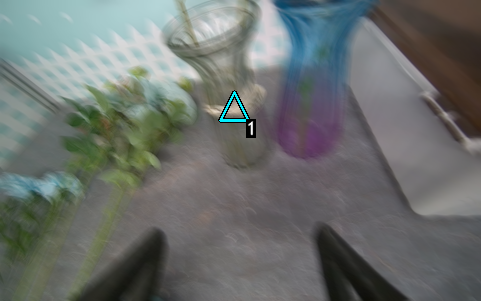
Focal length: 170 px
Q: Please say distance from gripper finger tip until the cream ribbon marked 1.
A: Around 15.1 cm to the cream ribbon marked 1.
